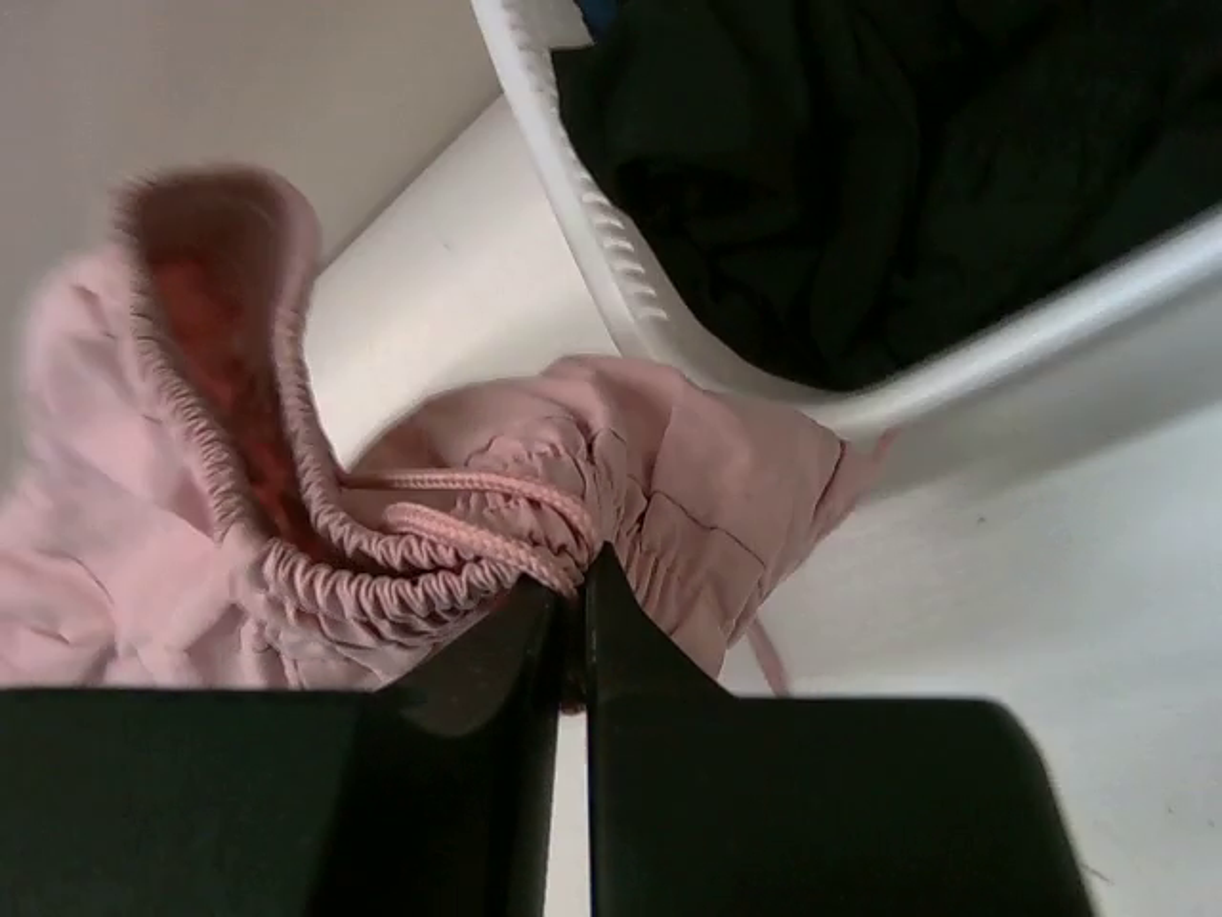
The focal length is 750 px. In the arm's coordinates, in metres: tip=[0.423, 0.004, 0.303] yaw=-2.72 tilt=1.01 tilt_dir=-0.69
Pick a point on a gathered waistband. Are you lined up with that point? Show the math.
Gathered waistband: pixel (478, 554)
Spot straight below the gripper: (579, 553)
Error right in the image ≈ 0.001 m
Error up in the image ≈ 0.003 m
Image right, in the arm's axes = (cos(yaw), sin(yaw)) = (cos(-2.72), sin(-2.72)) = (-0.912, -0.409)
Image up, in the arm's axes = (-sin(yaw), cos(yaw)) = (0.409, -0.912)
Move = error right × image right + error up × image up = 0.001 × (-0.912, -0.409) + 0.003 × (0.409, -0.912) = (0.000, -0.003) m
Goal = tip + move = (0.423, 0.004) + (0.000, -0.003) = (0.423, 0.001) m
Length of the move = √(0.000² + (-0.003)²) = 0.003 m
Lined up (within 0.02 m)? 0.003 < 0.02, so yes
